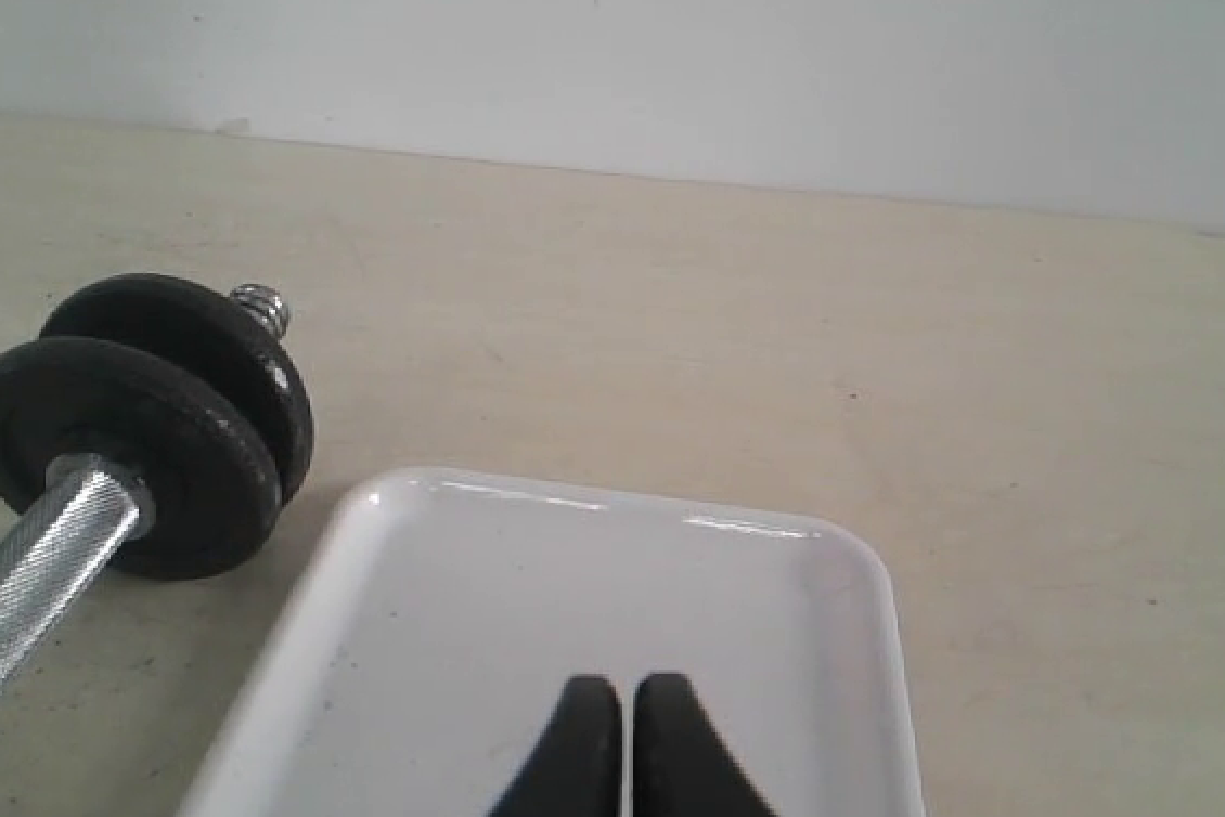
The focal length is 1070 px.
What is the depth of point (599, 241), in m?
0.59
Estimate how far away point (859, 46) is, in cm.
60.6
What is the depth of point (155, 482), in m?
0.32
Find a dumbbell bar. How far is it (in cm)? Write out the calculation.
Position in the image: (148, 432)
Endpoints: (8, 352), (150, 575)
Span in pixels = √((150 - 8)² + (575 - 352)²) = 264 px
Real span ≈ 8.2 cm
Depth = focal length · real span / span in pixels = 1070 · 8.2 / 264 = 33.2 cm
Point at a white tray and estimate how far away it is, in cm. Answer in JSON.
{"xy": [456, 592], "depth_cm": 36.4}
